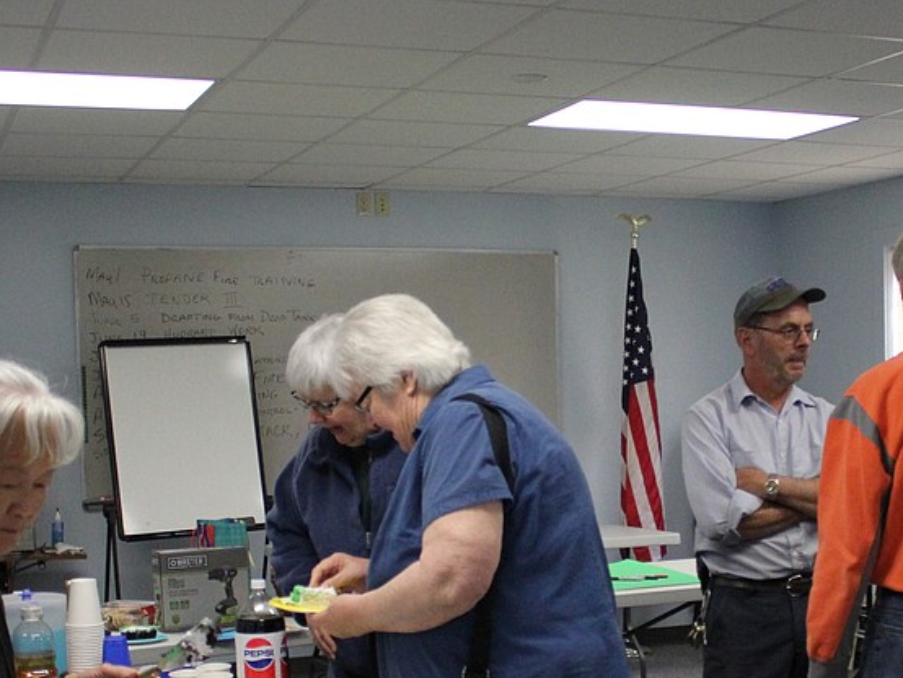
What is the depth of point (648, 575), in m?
4.945
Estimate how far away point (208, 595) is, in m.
4.113
